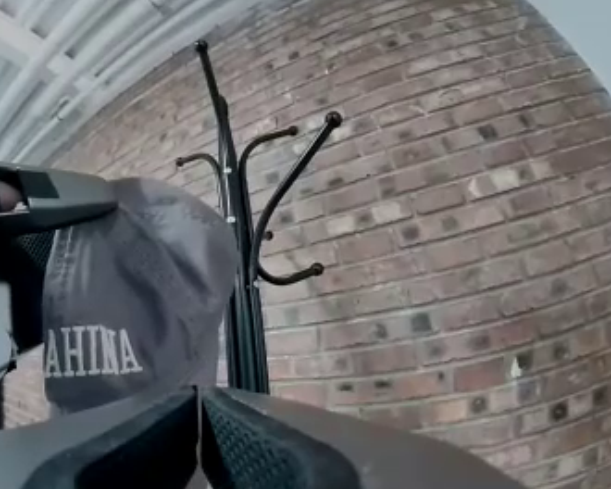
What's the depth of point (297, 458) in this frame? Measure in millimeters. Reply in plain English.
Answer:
From the viewpoint of this photo, point (297, 458) is 61 millimeters away.
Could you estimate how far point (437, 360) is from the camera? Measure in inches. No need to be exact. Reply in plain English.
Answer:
The camera sees point (437, 360) at a depth of 21 inches.
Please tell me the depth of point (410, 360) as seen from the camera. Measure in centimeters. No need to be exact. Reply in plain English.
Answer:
The camera is separated from point (410, 360) by 55 centimeters.
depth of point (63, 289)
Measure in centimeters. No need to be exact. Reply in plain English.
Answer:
Seen from the camera, point (63, 289) lies at a depth of 11 centimeters.
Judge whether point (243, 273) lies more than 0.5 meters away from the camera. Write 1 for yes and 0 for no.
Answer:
0
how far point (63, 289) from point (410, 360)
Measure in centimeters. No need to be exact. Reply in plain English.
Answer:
The Euclidean distance from point (63, 289) to point (410, 360) measures 59 centimeters.
